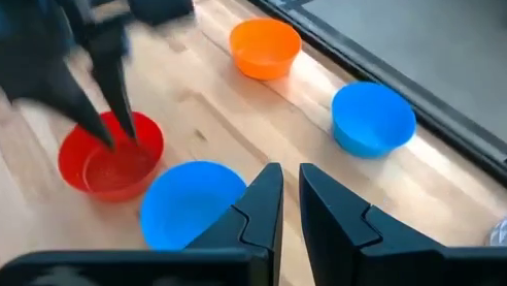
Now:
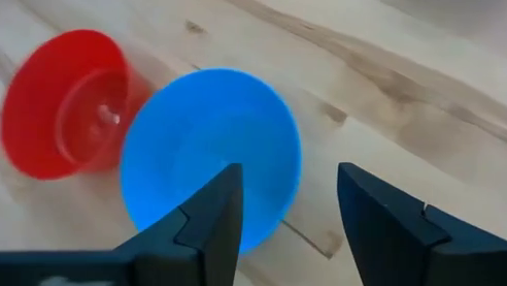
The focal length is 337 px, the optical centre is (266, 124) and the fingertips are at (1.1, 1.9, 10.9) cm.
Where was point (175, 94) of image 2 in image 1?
[188, 170]
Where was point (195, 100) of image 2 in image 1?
[196, 178]
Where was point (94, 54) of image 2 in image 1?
[140, 128]
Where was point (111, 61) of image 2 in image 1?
[149, 136]
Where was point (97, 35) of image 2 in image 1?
[146, 118]
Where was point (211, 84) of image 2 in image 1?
[209, 171]
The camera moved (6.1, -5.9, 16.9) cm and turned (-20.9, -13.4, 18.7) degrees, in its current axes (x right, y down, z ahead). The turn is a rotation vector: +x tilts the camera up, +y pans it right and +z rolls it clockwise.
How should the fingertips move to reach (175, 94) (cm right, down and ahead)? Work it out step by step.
In image 1: (188, 170)
Lens distortion: small
With the camera's turn undone = (188, 170) rotated by (20.9, 13.4, -18.7) degrees = (266, 57)
Parallax in x = 266 - 175 = 91 px
Pixels from centre = 266 - 266 = 0 px
Depth = (focal length × move right - pixels from centre × move ahead) / parallax = (337 × 6.1 - 0 × 16.9) / 91 = (2055.7 - 0) / 91 = 2055.7 / 91 = 22.6 cm
Right of the camera = (x - centre x) × depth / focal length = (175 - 266) × 22.6 / 337 = -6.1 cm
Down from the camera = (y - centre y) × depth / focal length = (94 - 124) × 22.6 / 337 = -2.0 cm
From the fingertips = (right, down, depth) - fingertips = (-6.1, -2.0, 22.6) - (1.1, 1.9, 10.9) = (-7.2, -3.9, 11.7) cm
Would closing now pinch that exact spot? no
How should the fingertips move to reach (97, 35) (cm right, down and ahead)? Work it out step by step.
In image 1: (146, 118)
Lens distortion: small
With the camera's turn undone = (146, 118) rotated by (20.9, 13.4, -18.7) degrees = (209, 22)
Parallax in x = 209 - 97 = 112 px
Pixels from centre = 209 - 266 = -57 px
Depth = (focal length × move right - pixels from centre × move ahead) / parallax = (337 × 6.1 - (-57) × 16.9) / 112 = (2055.7 - (-963.3)) / 112 = 3019 / 112 = 27.0 cm
Right of the camera ≈ -13.7 cm
Down from the camera ≈ -7.1 cm
From the fingertips = (right, down, depth) - fingertips = (-13.7, -7.1, 27.0) - (1.1, 1.9, 10.9) = (-14.8, -9.0, 16.1) cm
Would closing now pinch that exact spot? no
